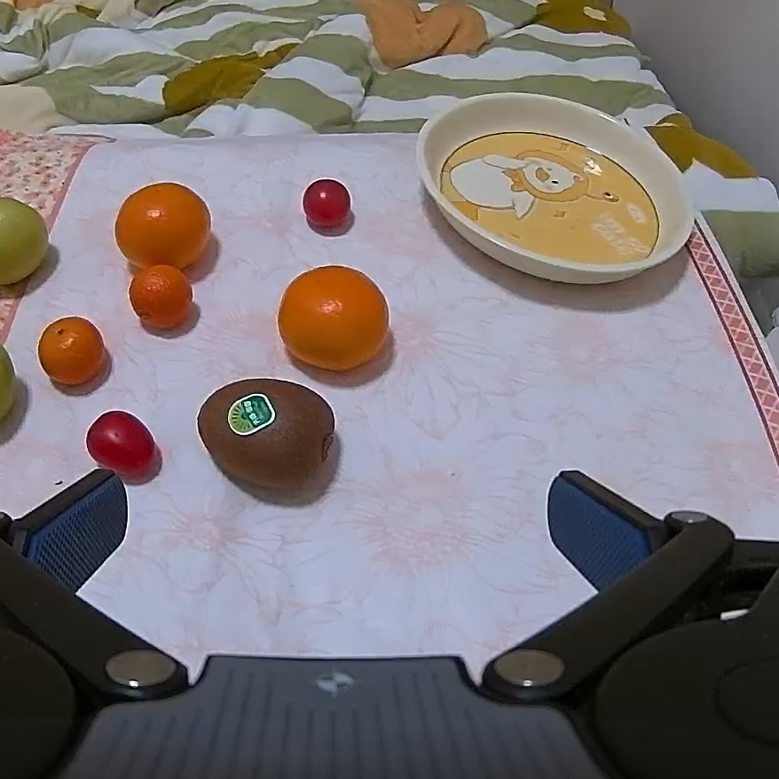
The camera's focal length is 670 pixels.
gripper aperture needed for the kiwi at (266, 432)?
roughly 6.3 cm
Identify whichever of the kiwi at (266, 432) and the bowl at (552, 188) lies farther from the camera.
the bowl
